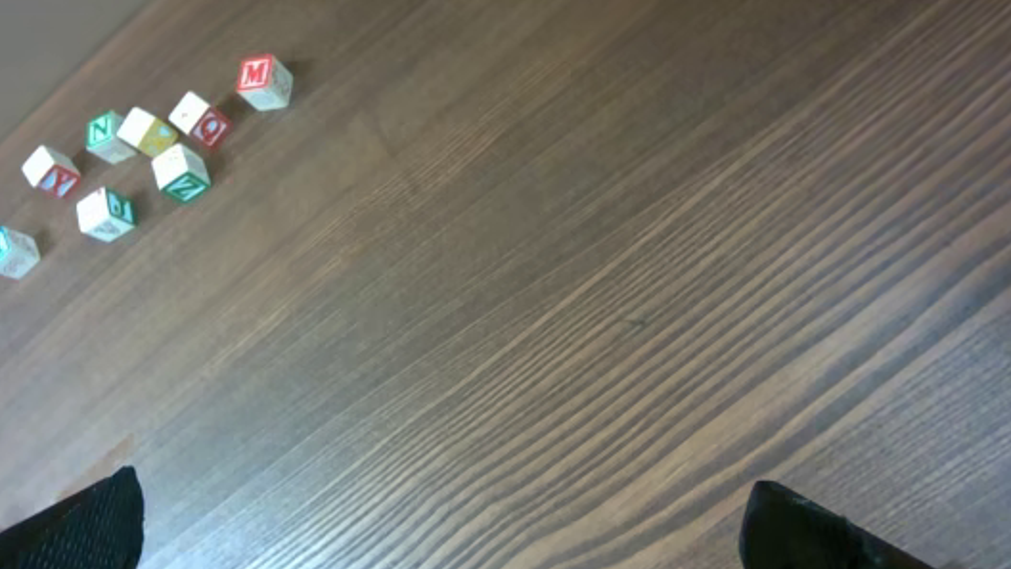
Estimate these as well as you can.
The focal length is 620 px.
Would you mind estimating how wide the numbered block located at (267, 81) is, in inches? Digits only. 1.6
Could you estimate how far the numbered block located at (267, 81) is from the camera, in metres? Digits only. 0.482
